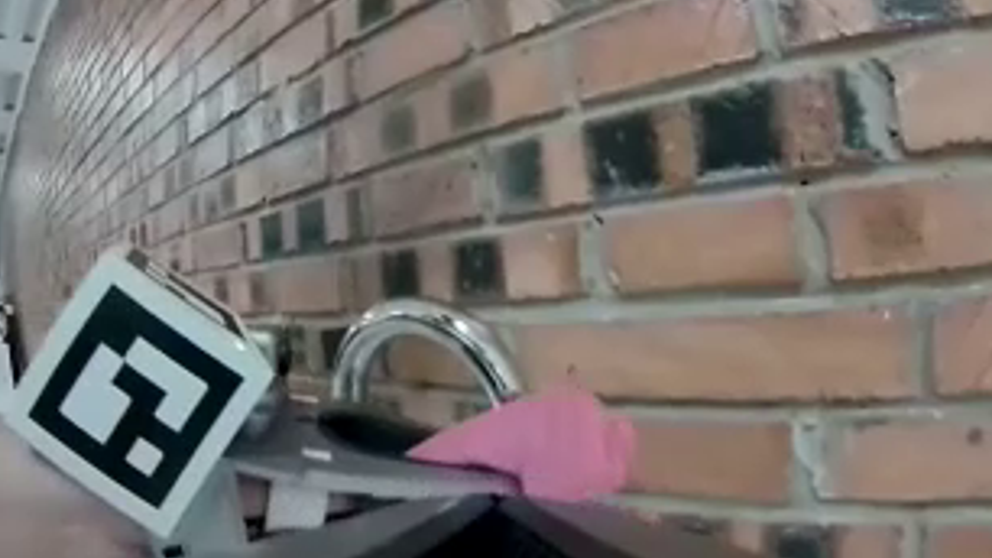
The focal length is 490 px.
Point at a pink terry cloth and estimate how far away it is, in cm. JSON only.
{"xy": [565, 449], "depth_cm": 19.9}
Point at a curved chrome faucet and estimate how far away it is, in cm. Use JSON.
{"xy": [377, 326], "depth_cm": 28.3}
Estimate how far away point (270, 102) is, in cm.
49.7
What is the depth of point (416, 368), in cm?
39.0
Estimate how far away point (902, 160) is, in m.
0.198
